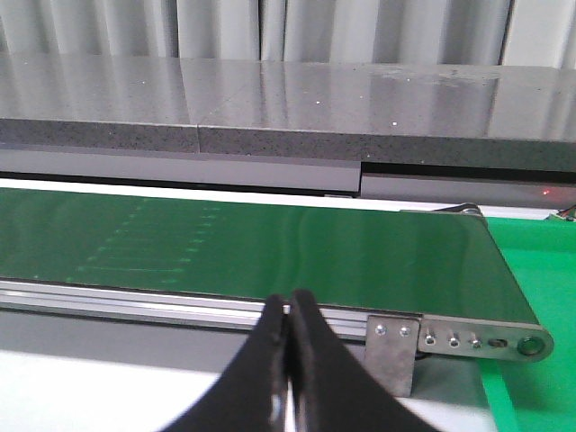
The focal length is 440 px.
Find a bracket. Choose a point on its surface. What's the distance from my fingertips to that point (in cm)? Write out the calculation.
Where the fingertips would meet: at (296, 327), depth ≈ 11.7 cm
Bracket: at (391, 335), depth ≈ 29.9 cm
Forward = object depth - fingertip depth = 29.9 - 11.7 = 18.2 cm
Right of the fingertips ≈ 6.8 cm
Down from the fingertips ≈ 5.5 cm
Distance = √(forward² + right² + down²) = √(18.2² + 6.8² + 5.5²) = 20.2 cm
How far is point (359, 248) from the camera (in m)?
0.369
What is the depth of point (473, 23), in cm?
108.5
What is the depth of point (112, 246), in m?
0.372
